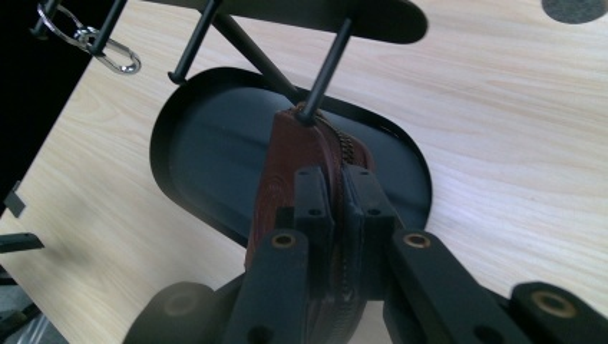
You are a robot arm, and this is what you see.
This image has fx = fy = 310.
In camera coordinates, the surface at (33, 300) has a depth of 38.6 cm.
The surface at (118, 139) appears at a camera distance of 39.9 cm.
Looking at the surface at (251, 105) and the surface at (69, 129), what sits nearer the lens is the surface at (251, 105).
The depth at the surface at (592, 168) is 22.6 cm.
Relative to the camera, the surface at (561, 146) sits at a depth of 23.5 cm.
